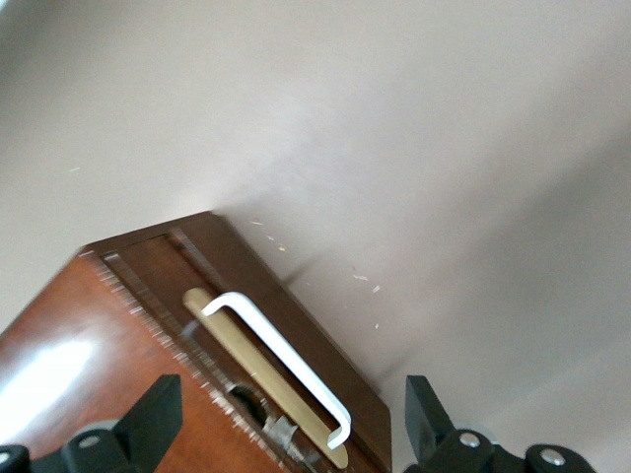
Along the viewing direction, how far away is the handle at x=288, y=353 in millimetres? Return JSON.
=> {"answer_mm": 317}
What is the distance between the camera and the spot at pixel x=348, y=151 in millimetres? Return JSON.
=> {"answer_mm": 430}
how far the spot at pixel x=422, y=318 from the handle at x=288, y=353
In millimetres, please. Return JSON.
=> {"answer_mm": 204}
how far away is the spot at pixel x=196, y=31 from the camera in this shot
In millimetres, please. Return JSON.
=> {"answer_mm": 431}
